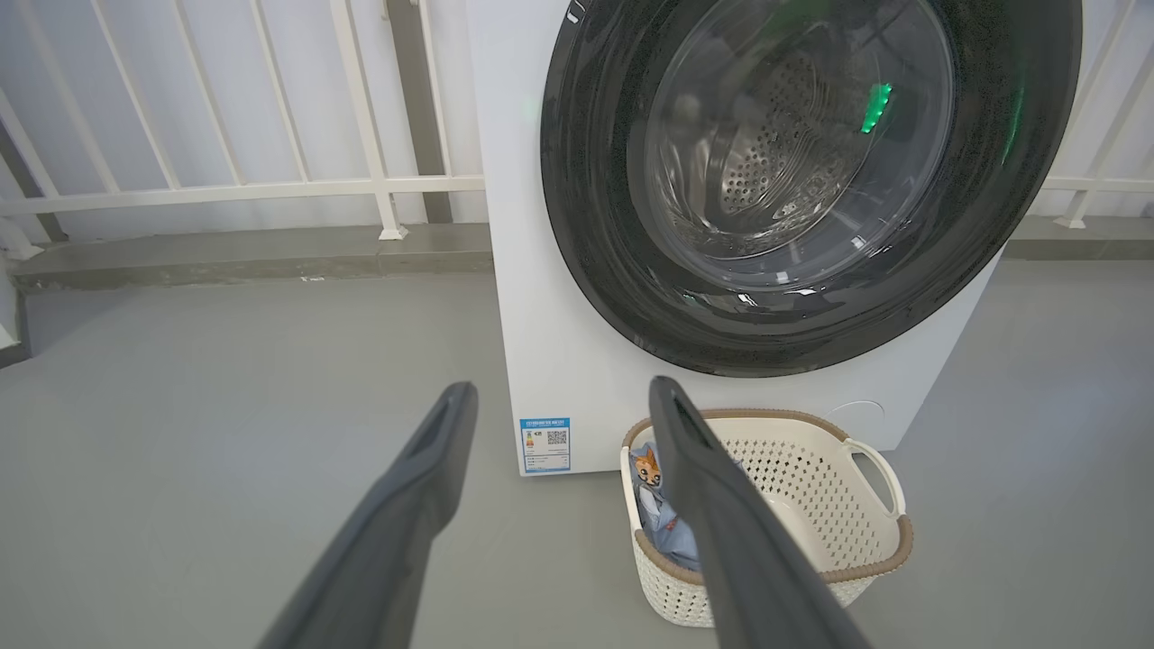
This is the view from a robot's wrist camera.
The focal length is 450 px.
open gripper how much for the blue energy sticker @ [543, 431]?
6.4 cm
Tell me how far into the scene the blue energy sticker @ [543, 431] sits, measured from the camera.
57.5 cm
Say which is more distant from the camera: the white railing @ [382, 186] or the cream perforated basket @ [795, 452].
the white railing
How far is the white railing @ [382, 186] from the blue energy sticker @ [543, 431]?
86.0 cm
